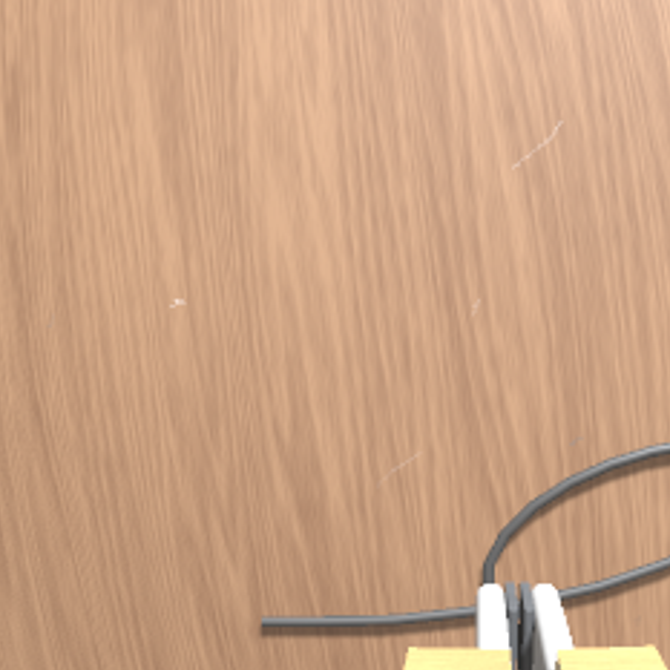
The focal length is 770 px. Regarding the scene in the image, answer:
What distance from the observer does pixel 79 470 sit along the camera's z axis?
0.235 metres

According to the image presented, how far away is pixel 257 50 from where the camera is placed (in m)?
0.220

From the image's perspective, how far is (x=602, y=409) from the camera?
205 mm

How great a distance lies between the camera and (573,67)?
0.203m

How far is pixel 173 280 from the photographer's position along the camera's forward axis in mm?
227

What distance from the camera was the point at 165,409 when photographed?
0.749 ft
